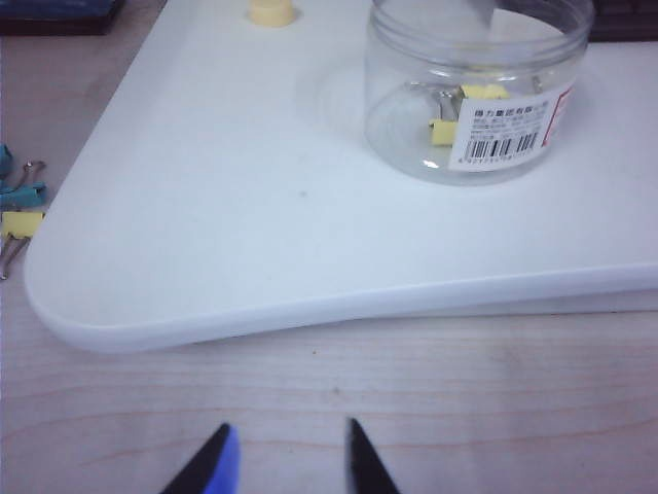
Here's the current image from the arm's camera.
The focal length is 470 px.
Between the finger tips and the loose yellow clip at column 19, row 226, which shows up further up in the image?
the loose yellow clip at column 19, row 226
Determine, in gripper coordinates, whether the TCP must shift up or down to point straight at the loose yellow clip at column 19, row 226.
down
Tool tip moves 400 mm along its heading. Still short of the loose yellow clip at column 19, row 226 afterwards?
no
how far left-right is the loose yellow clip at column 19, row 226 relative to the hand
left by 184 mm
